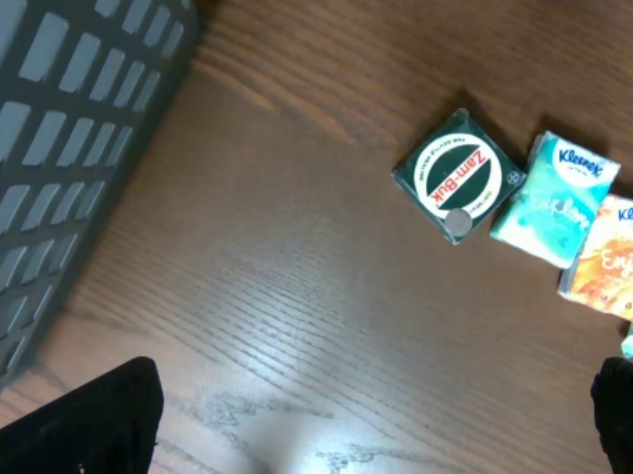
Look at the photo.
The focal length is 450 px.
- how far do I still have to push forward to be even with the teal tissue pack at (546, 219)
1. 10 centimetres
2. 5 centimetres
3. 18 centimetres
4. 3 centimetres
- 3. 18 centimetres
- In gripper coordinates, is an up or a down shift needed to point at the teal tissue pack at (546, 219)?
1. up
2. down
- 2. down
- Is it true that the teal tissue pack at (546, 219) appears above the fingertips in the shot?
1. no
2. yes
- 2. yes
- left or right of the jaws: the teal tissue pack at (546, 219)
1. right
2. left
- 1. right
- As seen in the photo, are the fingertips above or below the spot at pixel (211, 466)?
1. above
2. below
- 1. above
